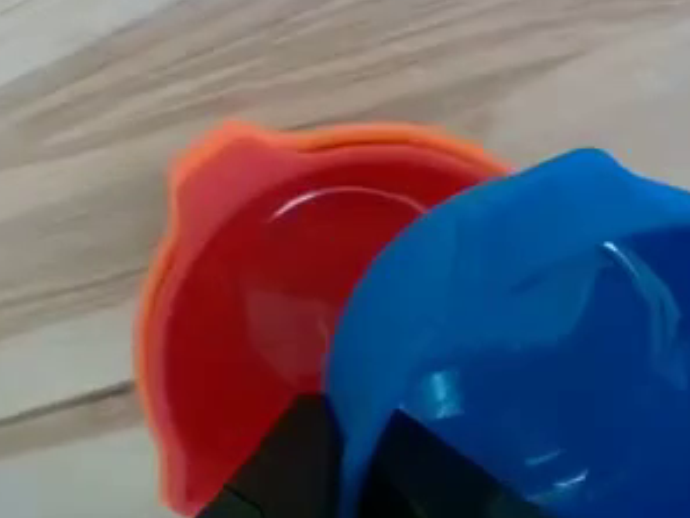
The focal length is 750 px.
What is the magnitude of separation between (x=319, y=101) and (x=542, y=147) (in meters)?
0.054

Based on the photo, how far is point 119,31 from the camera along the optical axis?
165 millimetres

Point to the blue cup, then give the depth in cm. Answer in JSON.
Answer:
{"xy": [656, 382], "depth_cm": 12.7}

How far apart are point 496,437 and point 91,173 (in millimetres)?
108

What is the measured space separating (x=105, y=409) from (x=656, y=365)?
0.129 meters

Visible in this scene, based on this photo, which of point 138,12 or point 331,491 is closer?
point 331,491

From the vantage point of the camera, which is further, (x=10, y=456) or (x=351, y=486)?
(x=10, y=456)

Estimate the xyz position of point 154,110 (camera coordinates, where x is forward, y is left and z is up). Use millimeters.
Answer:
(170, 44, 34)

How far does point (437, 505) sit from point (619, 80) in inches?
5.54

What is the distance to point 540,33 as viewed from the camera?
17.8 cm

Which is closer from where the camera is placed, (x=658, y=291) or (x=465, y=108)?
(x=658, y=291)

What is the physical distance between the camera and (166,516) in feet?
0.648

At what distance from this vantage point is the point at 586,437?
0.128 metres

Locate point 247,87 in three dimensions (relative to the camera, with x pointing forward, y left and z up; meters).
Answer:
(0.172, 0.023, 0.039)

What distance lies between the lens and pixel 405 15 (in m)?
0.173

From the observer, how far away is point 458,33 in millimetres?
176

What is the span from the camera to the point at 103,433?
18.9 cm

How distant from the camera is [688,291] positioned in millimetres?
122
